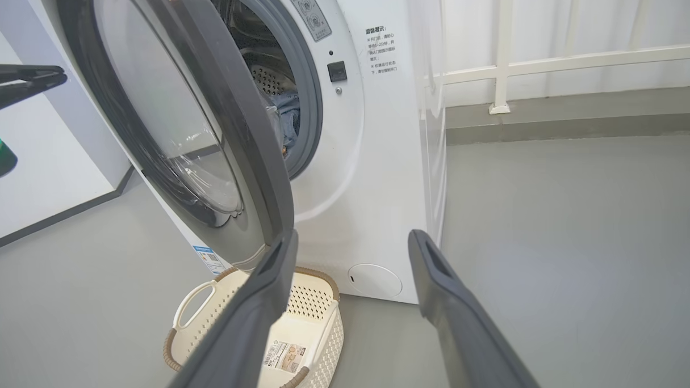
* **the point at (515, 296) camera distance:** 50.4 cm
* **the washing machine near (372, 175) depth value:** 37.9 cm
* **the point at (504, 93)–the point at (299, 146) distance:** 87.9 cm
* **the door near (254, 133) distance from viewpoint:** 19.2 cm
